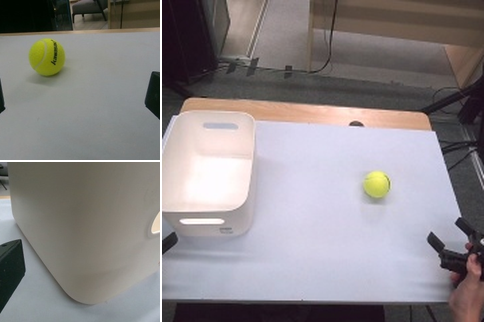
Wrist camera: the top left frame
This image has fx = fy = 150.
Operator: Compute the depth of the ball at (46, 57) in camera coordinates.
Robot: roughly 23.6 centimeters
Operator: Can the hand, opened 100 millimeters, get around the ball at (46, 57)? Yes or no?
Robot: yes
